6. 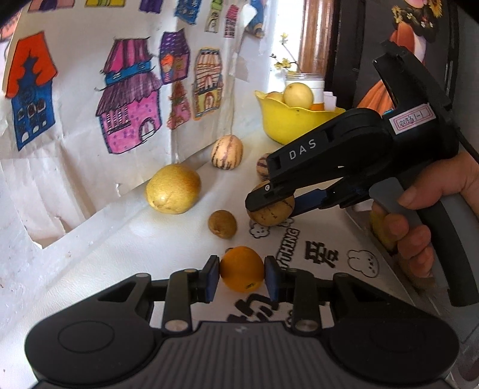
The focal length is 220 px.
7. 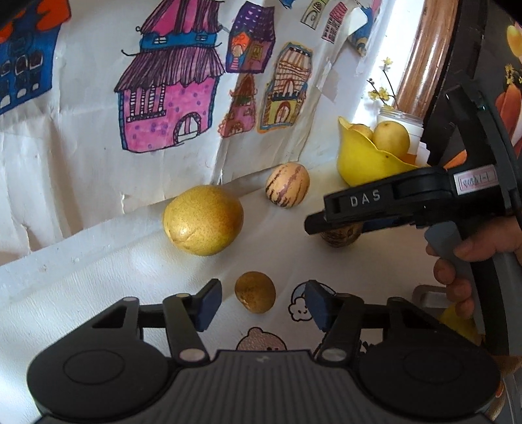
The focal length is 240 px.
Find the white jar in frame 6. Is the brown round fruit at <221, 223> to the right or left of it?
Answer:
Left.
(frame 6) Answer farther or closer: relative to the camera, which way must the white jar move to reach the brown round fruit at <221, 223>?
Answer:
Closer.
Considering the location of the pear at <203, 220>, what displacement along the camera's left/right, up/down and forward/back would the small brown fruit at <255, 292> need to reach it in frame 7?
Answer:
3.6 cm left, then 4.6 cm up, then 1.0 cm forward.
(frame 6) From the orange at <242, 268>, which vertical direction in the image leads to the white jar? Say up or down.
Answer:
Up.
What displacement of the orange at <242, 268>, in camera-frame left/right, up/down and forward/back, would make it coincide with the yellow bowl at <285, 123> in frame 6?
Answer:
8.2 cm right, then 19.5 cm up, then 25.7 cm forward.
